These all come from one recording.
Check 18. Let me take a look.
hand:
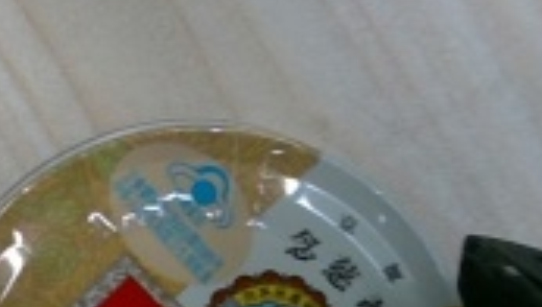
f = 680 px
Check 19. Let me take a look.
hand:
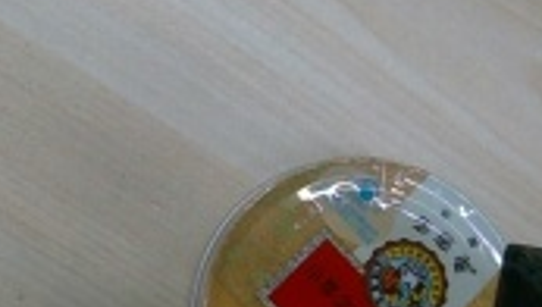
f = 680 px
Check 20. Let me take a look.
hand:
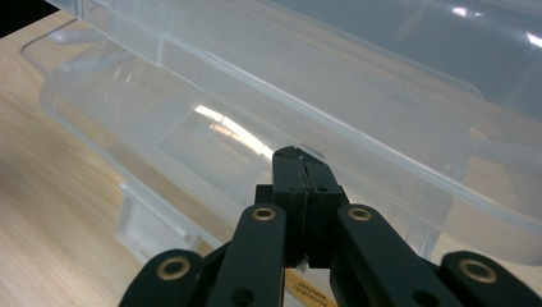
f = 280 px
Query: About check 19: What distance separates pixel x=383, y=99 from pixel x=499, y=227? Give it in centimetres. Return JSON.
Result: {"result_cm": 4.3}
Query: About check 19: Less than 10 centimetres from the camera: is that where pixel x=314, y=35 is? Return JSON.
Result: {"result": false}
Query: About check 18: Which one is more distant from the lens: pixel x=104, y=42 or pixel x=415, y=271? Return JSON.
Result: {"result": "pixel x=104, y=42"}
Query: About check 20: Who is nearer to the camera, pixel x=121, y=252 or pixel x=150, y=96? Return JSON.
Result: {"result": "pixel x=121, y=252"}
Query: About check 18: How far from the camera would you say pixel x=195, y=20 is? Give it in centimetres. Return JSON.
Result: {"result_cm": 10.3}
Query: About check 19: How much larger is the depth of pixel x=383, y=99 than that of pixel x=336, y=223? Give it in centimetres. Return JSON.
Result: {"result_cm": 3.7}
